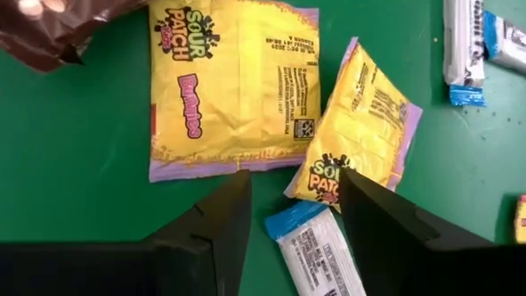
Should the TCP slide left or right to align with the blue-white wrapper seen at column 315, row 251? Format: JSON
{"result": "right"}
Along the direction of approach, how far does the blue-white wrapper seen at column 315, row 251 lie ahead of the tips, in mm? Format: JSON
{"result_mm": 10}
